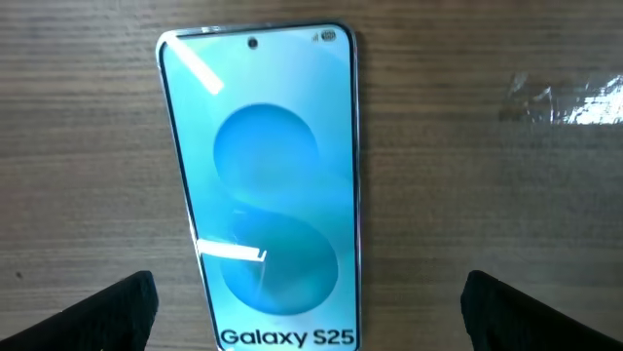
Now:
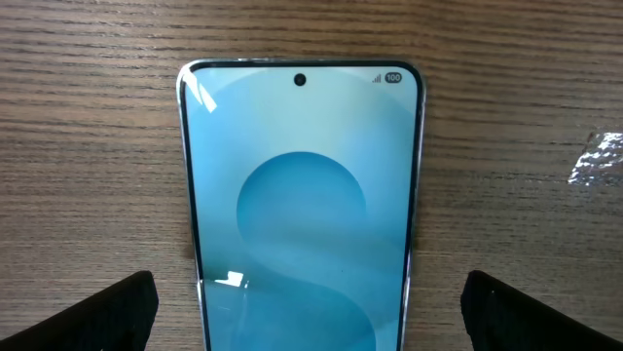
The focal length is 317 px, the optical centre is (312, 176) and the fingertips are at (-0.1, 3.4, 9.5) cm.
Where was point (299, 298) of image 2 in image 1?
[273, 229]
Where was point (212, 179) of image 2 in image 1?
[193, 131]
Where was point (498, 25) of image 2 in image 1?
out of view
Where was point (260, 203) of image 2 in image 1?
[232, 149]
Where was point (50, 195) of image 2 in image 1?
[69, 154]
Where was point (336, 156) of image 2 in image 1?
[289, 105]
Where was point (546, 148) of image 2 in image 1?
[474, 91]
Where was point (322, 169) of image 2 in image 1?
[279, 117]
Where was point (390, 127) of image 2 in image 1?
[331, 78]
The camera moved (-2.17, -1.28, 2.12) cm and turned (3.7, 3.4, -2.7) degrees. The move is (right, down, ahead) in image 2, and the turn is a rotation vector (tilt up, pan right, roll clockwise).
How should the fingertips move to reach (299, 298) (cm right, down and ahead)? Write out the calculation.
In image 1: (273, 229)
Lens distortion: small
Without the rotation = (273, 229) rotated by (-3.7, -3.4, 2.7) degrees = (250, 249)
Parallax in x = 250 - 299 = -49 px
Pixels from centre = 250 - 312 = -62 px
Depth = (focal length * move right - pixels from centre * move ahead) / parallax = (317 * (-2.17) - (-62) * 2.12) / (-49) = (-687.89 - (-131.44)) / (-49) = -556.45 / (-49) = 11.4 cm
Right of the camera = (x - centre x) * depth / focal length = (299 - 312) * 11.4 / 317 = -0.5 cm
Down from the camera = (y - centre y) * depth / focal length = (298 - 176) * 11.4 / 317 = 4.4 cm
Offset = (right, down, depth) - fingertips = (-0.5, 4.4, 11.4) - (-0.1, 3.4, 9.5) = (-0.4, 1.0, 1.9) cm
Between the fingers? maybe
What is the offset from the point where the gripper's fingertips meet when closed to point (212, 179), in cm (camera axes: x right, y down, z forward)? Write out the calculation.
In image 1: (193, 131)
Lens distortion: small
Without the rotation = (193, 131) rotated by (-3.7, -3.4, 2.7) degrees = (174, 145)
Parallax in x = 174 - 212 = -38 px
Pixels from centre = 174 - 312 = -138 px
Depth = (focal length * move right - pixels from centre * move ahead) / parallax = (317 * (-2.17) - (-138) * 2.12) / (-38) = (-687.89 - (-292.56)) / (-38) = -395.33 / (-38) = 10.4 cm
Right of the camera = (x - centre x) * depth / focal length = (212 - 312) * 10.4 / 317 = -3.3 cm
Down from the camera = (y - centre y) * depth / focal length = (179 - 176) * 10.4 / 317 = 0.1 cm
Offset = (right, down, depth) - fingertips = (-3.3, 0.1, 10.4) - (-0.1, 3.4, 9.5) = (-3.2, -3.3, 0.9) cm
Between the fingers? no
